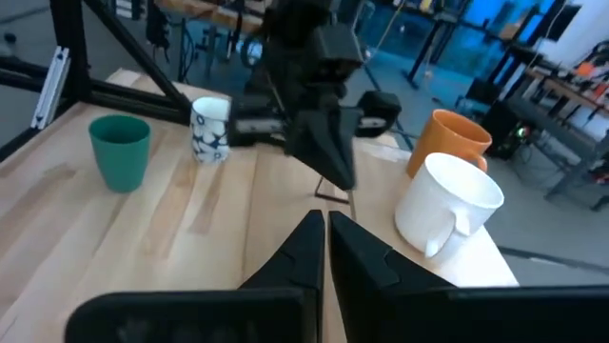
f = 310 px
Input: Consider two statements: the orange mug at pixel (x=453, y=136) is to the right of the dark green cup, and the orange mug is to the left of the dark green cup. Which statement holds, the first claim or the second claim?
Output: the first claim
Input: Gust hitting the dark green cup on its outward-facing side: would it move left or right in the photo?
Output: right
